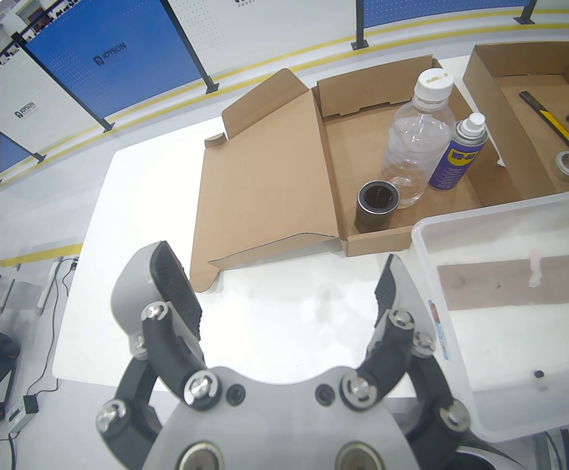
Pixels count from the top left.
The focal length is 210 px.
To move the bottle at pixel x=423, y=124 to the centre of the picture, should it be slid left or right? Answer: Left
Suppose someone rolled the black cylinder at pixel x=378, y=198 directly at the spray can at pixel x=469, y=139. Would it head toward the left or right of the photo? Answer: Right
If you stood in front of the camera looking at it, would the black cylinder at pixel x=378, y=198 be on your right? Answer: No
Was the camera aimed too far left to have the spray can at pixel x=469, y=139 centred? Answer: Yes
Reading the picture as a north-up map, is the bottle at pixel x=423, y=124 further north than the black cylinder at pixel x=378, y=198? Answer: Yes
If the photo were rotated 90 degrees clockwise, which would be further left: the black cylinder at pixel x=378, y=198 or the bottle at pixel x=423, y=124? Answer: The black cylinder
